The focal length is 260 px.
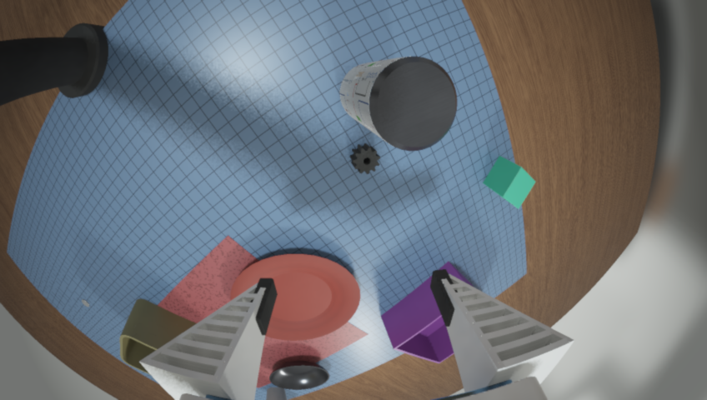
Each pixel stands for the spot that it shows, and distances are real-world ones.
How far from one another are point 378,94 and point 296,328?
1.267ft

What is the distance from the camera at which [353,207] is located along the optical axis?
1.070ft

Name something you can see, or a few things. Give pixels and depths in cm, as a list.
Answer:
- can (401, 101): 15.7 cm
- bin (418, 318): 38.1 cm
- bowl (298, 375): 48.2 cm
- gear (363, 154): 27.7 cm
- block (509, 181): 31.0 cm
- plate (303, 295): 36.9 cm

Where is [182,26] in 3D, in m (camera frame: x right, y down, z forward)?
(-0.177, -0.179, 0.187)

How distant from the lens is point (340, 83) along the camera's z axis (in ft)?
0.840

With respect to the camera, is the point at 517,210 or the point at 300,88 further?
the point at 517,210

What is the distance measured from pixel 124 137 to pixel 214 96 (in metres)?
0.129

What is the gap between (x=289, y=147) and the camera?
275 millimetres

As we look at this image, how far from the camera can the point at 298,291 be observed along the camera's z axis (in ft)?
1.191

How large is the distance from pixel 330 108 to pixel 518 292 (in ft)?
8.861

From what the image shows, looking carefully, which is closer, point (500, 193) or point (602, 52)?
point (500, 193)

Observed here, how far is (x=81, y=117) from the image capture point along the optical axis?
186 millimetres

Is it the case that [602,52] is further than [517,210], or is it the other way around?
[602,52]

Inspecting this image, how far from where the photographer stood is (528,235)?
1742 millimetres

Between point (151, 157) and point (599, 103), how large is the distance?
2613mm

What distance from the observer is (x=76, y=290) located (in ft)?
0.912

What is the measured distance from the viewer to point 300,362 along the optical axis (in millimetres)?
433

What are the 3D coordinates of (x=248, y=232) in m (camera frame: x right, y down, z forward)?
(-0.131, 0.040, 0.309)
